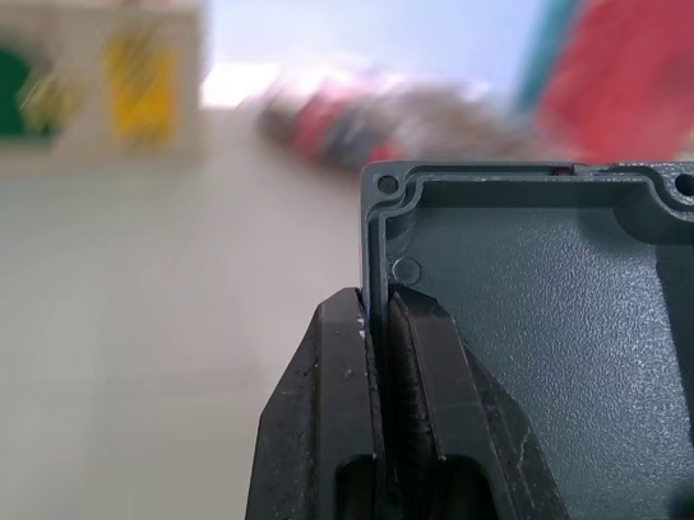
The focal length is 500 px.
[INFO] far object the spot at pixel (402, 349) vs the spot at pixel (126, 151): The spot at pixel (126, 151)
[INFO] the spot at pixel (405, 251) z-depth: 11 cm
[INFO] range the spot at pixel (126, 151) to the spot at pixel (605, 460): 43 cm
